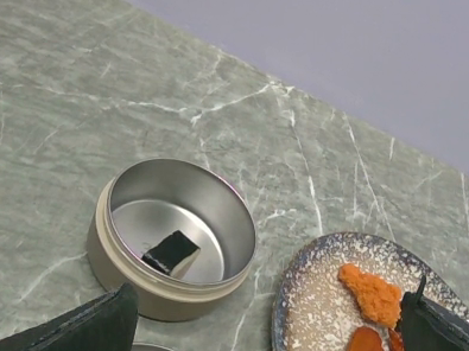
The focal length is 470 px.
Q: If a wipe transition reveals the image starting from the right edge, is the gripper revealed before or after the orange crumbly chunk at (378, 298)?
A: after
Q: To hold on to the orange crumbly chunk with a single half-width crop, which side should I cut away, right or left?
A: left
